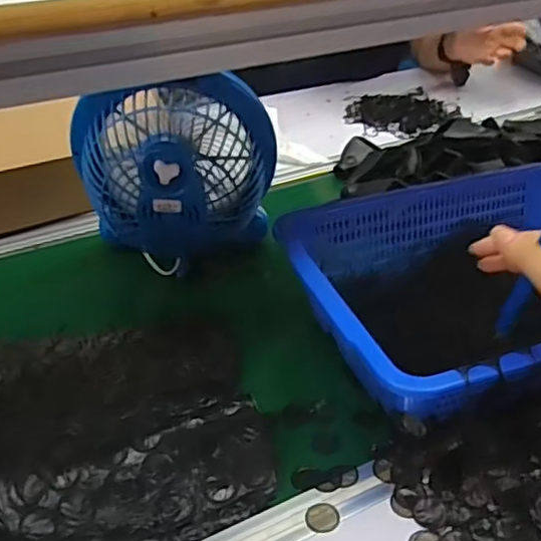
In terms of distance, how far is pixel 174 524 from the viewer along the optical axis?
486 millimetres

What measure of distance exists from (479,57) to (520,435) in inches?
33.27

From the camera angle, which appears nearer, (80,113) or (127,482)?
(127,482)

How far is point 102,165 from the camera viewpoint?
700 millimetres

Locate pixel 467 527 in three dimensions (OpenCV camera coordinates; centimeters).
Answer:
(16.1, 21.0, 47.9)

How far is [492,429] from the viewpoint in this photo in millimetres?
539

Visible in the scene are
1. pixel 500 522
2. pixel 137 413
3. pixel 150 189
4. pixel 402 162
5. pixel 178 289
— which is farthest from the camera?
pixel 402 162

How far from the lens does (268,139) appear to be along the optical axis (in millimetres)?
736

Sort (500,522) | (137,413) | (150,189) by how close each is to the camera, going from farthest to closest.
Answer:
1. (150,189)
2. (137,413)
3. (500,522)

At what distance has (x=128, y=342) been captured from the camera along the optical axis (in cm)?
67.2

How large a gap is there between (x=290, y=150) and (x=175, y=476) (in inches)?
25.75

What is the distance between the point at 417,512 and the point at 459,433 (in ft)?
0.28

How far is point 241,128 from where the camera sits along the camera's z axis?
0.73 meters

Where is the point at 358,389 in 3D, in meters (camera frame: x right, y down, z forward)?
(0.087, 0.119, 0.595)

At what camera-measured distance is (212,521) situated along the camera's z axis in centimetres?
48.9

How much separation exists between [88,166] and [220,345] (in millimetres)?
249

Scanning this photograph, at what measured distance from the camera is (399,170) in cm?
91.6

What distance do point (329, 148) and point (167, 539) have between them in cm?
74.6

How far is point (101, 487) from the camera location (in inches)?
19.72

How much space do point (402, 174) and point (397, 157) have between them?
4.0 cm

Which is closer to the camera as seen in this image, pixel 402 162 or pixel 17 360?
pixel 17 360

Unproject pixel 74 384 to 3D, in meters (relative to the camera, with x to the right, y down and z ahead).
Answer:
(-0.198, 0.118, 0.626)

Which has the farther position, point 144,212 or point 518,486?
point 144,212
